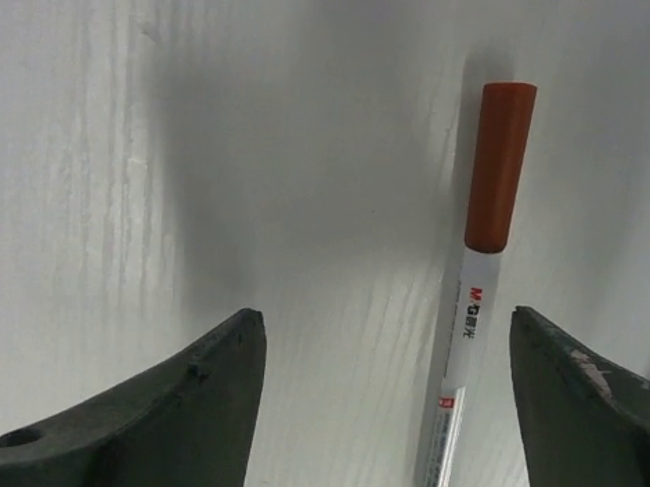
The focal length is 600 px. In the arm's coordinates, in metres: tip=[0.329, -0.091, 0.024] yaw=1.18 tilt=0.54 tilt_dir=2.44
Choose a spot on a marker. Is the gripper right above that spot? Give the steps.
Marker: at (506, 97)
Where the gripper would land: (375, 295)
Error right in the picture ≈ 0.030 m
Error up in the picture ≈ 0.053 m
Picture right, in the arm's axes = (cos(yaw), sin(yaw)) = (cos(1.18), sin(1.18)) = (0.381, 0.925)
Picture up, in the arm's axes = (-sin(yaw), cos(yaw)) = (-0.925, 0.381)
Move = error right * picture right + error up * picture up = 0.030 * (0.381, 0.925) + 0.053 * (-0.925, 0.381) = (-0.038, 0.048) m
Target = tip + move = (0.329, -0.091) + (-0.038, 0.048) = (0.291, -0.043) m
Distance to move = sqrt((-0.038)^2 + 0.048^2) = 0.061 m
Lined up (within 0.02 m)? 0.061 >= 0.02, so no
